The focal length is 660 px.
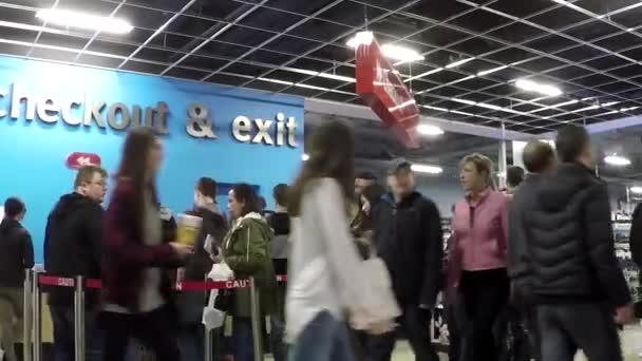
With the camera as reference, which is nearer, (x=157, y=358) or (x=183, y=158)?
(x=157, y=358)

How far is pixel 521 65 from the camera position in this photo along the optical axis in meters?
10.0

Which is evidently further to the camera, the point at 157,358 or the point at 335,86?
the point at 335,86

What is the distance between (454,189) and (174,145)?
13.9 metres

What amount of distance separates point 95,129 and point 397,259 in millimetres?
6872

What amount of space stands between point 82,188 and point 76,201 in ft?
0.54

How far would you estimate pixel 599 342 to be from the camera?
2635 mm

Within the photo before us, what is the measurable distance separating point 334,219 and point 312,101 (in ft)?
33.0

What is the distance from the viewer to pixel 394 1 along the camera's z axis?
7508 millimetres

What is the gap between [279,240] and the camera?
219 inches

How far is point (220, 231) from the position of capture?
4914 mm

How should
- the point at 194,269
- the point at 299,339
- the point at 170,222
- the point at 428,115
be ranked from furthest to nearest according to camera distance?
1. the point at 428,115
2. the point at 194,269
3. the point at 170,222
4. the point at 299,339

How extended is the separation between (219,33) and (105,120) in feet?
7.62

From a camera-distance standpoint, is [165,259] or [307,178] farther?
[165,259]

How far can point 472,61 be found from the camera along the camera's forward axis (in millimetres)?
9867

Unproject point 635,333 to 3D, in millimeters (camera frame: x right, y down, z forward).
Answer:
(4295, 2086, 9086)

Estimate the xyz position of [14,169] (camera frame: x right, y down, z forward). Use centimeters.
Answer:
(-411, -15, 891)

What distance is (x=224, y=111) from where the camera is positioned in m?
10.7

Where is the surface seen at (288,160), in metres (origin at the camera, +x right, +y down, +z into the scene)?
(-0.54, -0.33, 11.08)

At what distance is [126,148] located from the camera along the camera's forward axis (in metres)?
2.72

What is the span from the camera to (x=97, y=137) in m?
9.52

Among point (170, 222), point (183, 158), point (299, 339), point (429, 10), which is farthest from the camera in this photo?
point (183, 158)

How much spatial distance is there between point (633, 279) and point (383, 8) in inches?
294
